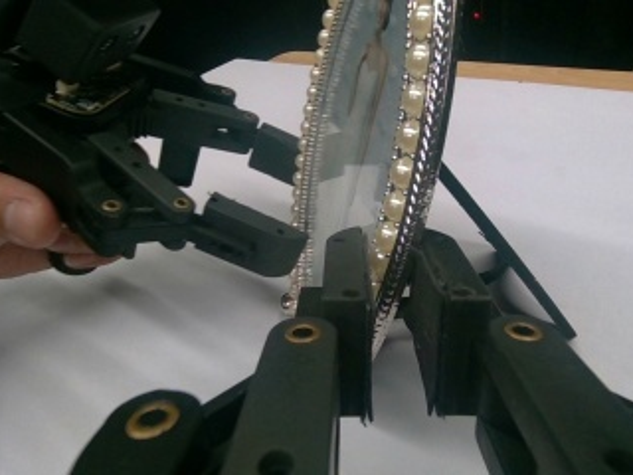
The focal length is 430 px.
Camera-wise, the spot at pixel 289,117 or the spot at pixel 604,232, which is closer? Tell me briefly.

The spot at pixel 604,232.

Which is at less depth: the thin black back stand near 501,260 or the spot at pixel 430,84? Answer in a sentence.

The spot at pixel 430,84 is in front.

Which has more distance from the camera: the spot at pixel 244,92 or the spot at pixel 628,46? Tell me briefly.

Farther: the spot at pixel 628,46

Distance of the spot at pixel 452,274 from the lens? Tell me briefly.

Depth: 0.081 meters.

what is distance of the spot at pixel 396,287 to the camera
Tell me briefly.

0.093 meters or so.

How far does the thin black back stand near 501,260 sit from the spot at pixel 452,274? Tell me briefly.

Just about 0.155 meters.

